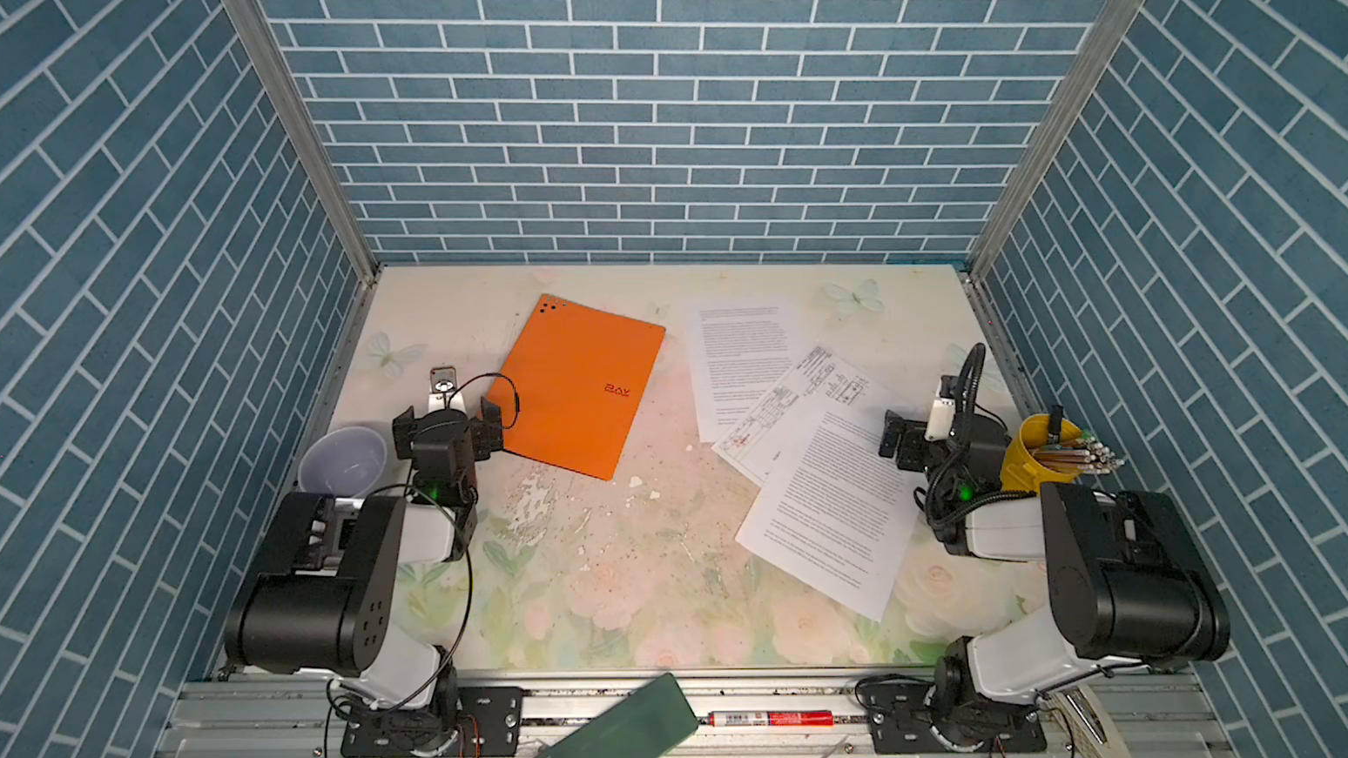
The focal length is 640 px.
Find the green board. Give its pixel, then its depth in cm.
(659, 705), 75.0 cm
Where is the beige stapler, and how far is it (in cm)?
(1090, 734), 72.6 cm
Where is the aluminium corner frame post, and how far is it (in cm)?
(1068, 121), 101.7 cm
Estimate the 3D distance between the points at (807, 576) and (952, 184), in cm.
72.7
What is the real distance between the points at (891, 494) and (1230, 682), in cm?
41.1
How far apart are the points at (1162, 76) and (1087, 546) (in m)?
0.70
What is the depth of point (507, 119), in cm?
103.8
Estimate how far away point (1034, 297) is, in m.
1.11
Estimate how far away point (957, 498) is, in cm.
75.6
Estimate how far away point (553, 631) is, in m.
0.82
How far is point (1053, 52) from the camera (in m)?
0.96
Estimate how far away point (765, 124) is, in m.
1.04
